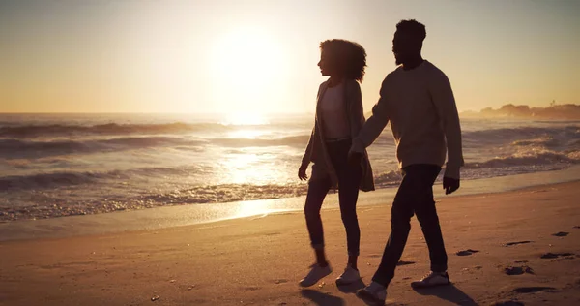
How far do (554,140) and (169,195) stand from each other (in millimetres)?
24426

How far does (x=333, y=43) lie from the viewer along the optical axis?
4324mm

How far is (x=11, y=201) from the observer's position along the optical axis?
11.4 meters

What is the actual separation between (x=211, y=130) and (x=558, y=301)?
4276 centimetres

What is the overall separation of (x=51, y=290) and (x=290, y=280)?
191cm

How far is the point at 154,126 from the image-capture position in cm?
4138

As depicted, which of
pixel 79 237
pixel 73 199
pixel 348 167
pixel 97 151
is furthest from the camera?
pixel 97 151

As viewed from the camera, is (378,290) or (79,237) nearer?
(378,290)

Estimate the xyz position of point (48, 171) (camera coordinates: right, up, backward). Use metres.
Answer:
(-6.96, -0.54, -16.36)

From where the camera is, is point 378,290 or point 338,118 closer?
point 378,290

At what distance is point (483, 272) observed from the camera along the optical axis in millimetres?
4203

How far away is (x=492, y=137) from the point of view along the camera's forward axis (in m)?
35.8

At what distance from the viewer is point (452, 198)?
400 inches

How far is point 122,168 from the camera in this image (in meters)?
17.3

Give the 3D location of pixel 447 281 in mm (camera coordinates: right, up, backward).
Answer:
(1092, -890, -3939)

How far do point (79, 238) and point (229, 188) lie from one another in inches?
224

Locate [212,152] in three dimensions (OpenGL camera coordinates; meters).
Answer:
(-3.62, 0.02, -26.41)

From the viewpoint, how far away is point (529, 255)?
15.2 feet

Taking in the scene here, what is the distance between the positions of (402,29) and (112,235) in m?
5.42

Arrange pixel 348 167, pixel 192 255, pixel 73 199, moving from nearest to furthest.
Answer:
pixel 348 167, pixel 192 255, pixel 73 199

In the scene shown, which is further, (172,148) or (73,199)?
(172,148)

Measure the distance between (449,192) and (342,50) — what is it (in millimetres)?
1385

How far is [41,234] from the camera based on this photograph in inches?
316
